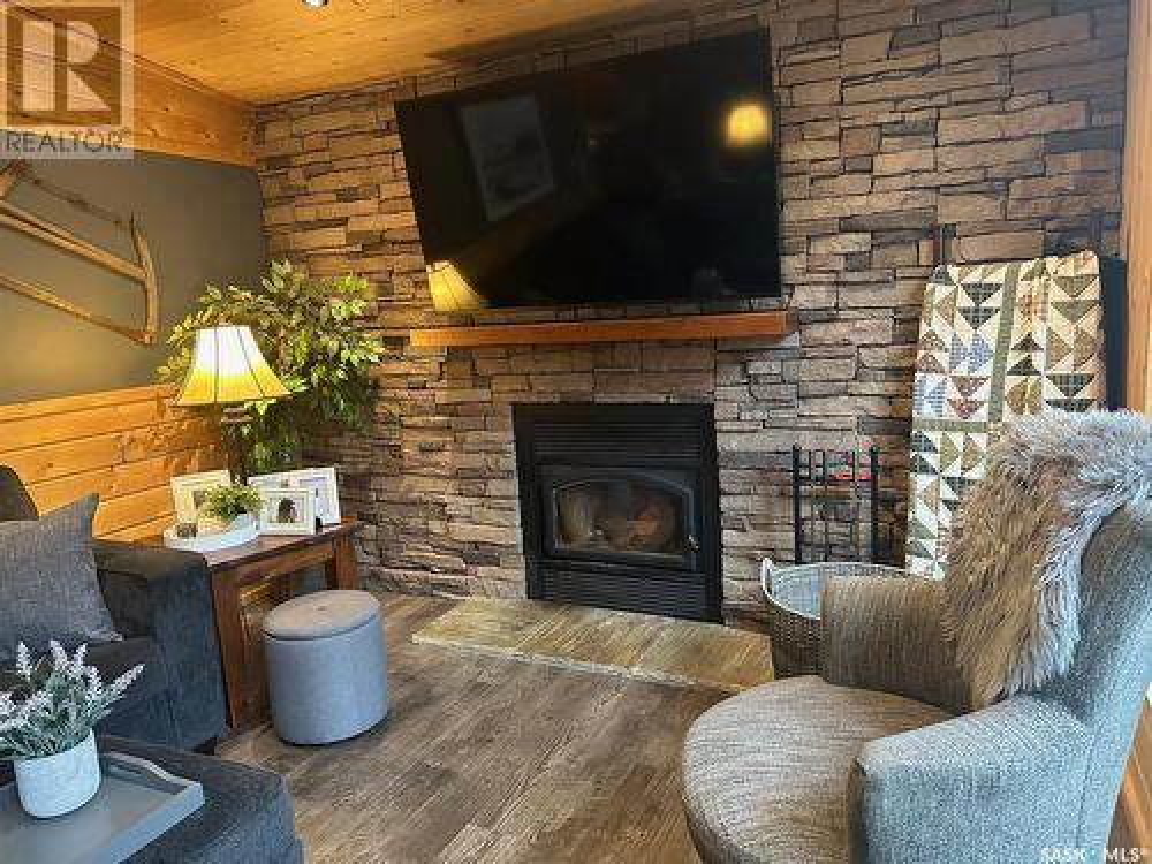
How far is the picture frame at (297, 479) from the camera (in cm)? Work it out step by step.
Edges: (251, 484), (339, 484)
True size ≈ 32.2 cm
Size in the image = 339 − 251 = 88 px
Focal length ≈ 820 px
Distance from the camera = focal length × true size ÷ size in the image = 820 × 32.2 ÷ 88 = 300.0 cm
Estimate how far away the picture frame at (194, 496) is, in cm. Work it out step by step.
Edges: (169, 481), (232, 481)
True size ≈ 22.2 cm
Size in the image = 232 − 169 = 63 px
Distance from the camera = focal length × true size ÷ size in the image = 820 × 22.2 ÷ 63 = 289.0 cm
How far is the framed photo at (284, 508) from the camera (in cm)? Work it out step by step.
Edges: (259, 511), (316, 511)
True size ≈ 20.2 cm
Size in the image = 316 − 259 = 57 px
Distance from the camera = focal length × true size ÷ size in the image = 820 × 20.2 ÷ 57 = 290.6 cm
